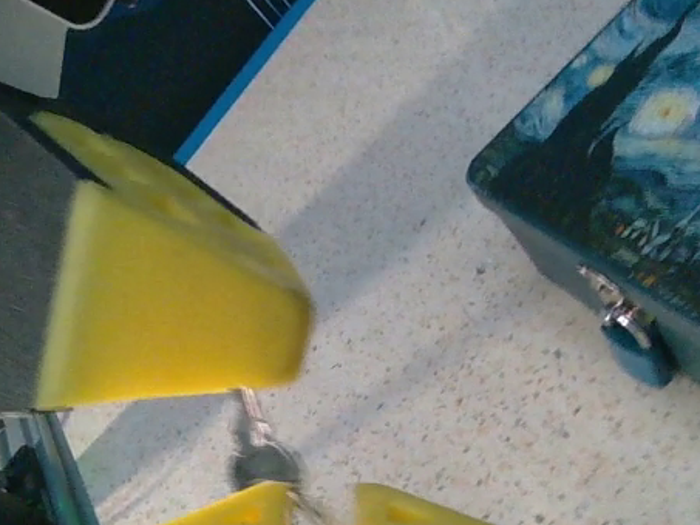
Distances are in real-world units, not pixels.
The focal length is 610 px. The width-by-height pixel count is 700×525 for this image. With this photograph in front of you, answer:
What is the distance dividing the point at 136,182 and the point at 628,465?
0.219 m

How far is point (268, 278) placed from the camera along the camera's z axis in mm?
94

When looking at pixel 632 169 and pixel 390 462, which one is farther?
pixel 390 462

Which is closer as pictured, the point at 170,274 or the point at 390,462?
the point at 170,274

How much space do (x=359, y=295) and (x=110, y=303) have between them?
306 millimetres

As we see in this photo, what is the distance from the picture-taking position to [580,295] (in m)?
0.279

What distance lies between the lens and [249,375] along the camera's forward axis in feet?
0.306

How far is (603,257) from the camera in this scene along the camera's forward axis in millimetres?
209

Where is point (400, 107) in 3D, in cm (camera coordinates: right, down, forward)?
(4.0, -12.2, 48.4)

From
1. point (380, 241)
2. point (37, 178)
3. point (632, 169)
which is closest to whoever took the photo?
point (37, 178)

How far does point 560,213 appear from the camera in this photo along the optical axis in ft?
0.757

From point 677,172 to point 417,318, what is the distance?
0.166 metres

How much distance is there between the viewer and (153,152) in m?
0.135

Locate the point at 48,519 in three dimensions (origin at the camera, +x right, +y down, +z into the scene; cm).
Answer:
(-23.5, 20.1, 44.8)

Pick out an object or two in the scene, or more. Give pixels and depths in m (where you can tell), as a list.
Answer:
- latch (608, 298): 0.227 m
- key (254, 440)
- padlock (635, 348): 0.235 m

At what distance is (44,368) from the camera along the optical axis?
8.4cm

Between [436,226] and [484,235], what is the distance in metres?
0.038

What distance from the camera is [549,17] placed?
433mm
